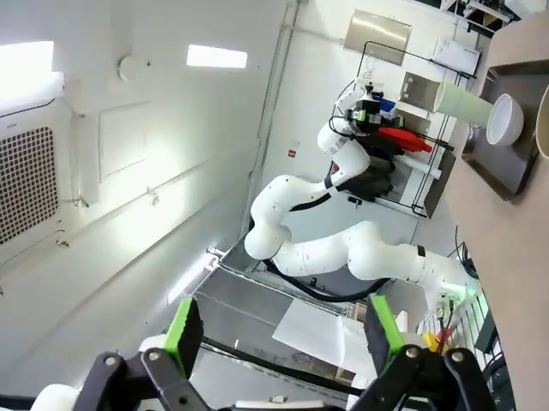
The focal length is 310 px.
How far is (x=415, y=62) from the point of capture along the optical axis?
2942 mm

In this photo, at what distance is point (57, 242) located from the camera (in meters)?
1.423

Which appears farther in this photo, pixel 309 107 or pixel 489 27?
pixel 309 107

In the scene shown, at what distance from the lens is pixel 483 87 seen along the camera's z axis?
686 mm

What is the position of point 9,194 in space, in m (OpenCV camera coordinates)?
(-1.193, -0.072, 1.038)

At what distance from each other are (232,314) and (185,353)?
3387mm

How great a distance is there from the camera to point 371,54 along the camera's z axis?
3088mm

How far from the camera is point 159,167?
7.062 feet

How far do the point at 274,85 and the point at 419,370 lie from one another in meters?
3.700

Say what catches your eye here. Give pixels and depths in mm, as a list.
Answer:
- green cup [462,98]: 604 mm

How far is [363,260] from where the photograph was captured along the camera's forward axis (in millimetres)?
826

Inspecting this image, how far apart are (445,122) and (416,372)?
12.418ft

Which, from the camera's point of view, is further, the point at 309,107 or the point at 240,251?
the point at 240,251

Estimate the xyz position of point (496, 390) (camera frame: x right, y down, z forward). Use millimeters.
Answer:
(450, 365, 442)

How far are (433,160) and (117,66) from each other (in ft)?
11.206

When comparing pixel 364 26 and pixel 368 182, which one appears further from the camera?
pixel 368 182

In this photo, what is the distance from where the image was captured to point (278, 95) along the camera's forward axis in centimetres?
367.4

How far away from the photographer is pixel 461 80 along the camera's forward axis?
2.799m
